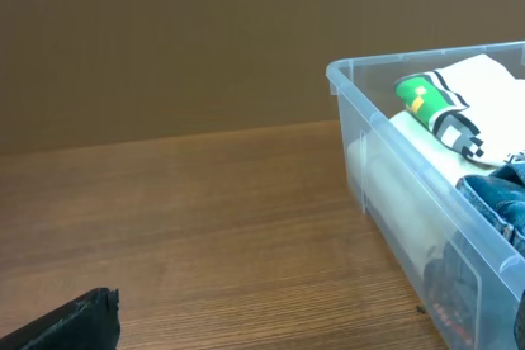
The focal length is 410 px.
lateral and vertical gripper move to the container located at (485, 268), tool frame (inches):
right 2.9, down 2.0
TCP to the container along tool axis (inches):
2.9
